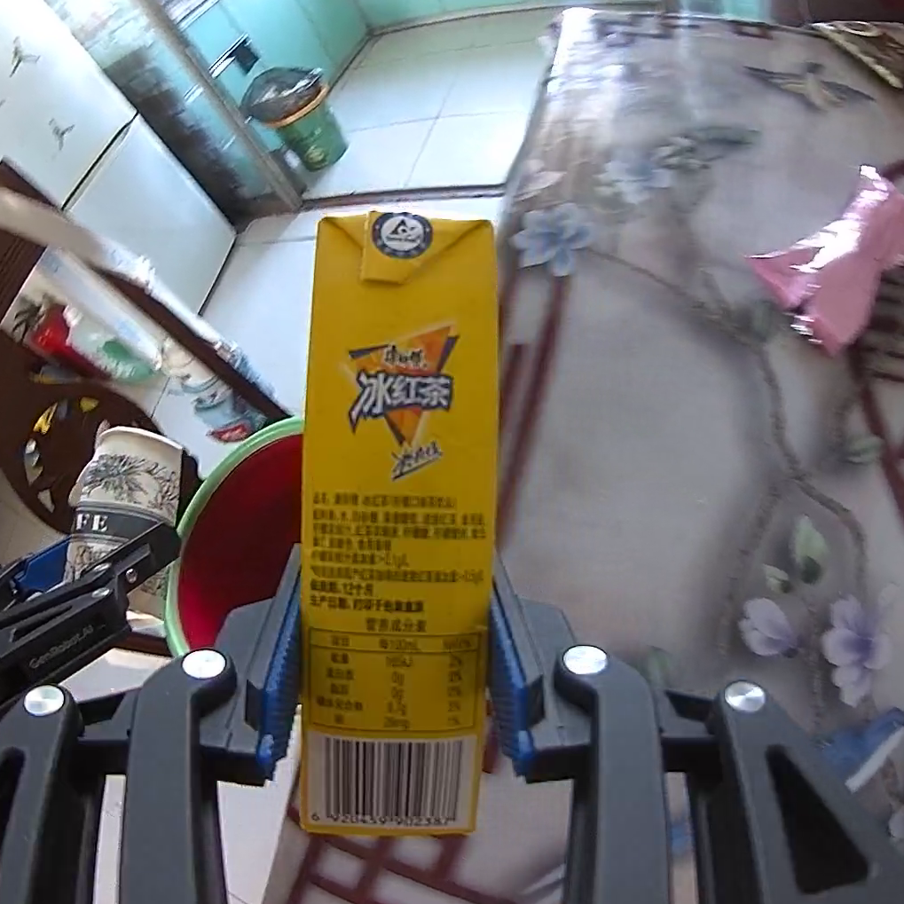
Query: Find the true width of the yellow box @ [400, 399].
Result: I'd say 3.5 centimeters.
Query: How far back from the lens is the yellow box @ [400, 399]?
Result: The yellow box @ [400, 399] sits about 10.0 centimeters away.
